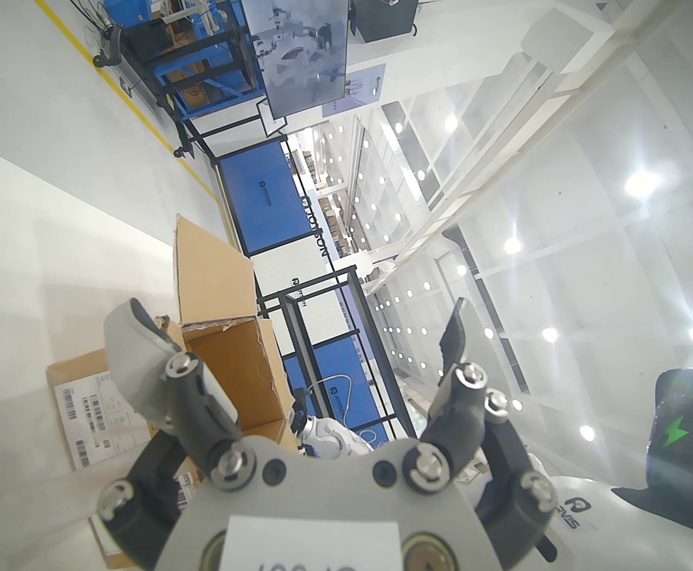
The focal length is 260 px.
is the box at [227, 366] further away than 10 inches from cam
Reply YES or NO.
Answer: YES
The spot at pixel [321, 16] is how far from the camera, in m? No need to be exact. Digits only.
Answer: 1.91
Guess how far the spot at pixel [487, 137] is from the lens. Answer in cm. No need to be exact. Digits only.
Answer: 409
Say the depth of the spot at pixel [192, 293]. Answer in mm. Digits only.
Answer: 288
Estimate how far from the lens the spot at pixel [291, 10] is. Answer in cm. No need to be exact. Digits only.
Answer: 181
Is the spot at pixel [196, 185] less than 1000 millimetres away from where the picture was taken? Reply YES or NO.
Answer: NO
